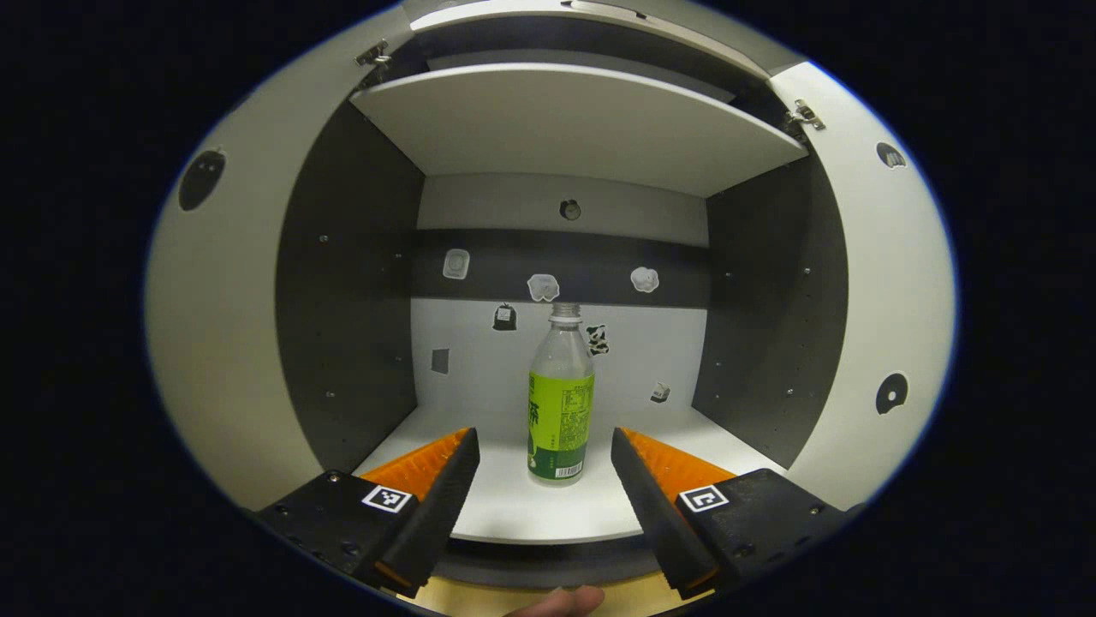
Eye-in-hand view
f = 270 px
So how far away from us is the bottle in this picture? 0.223 meters
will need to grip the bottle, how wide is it 0.056 meters
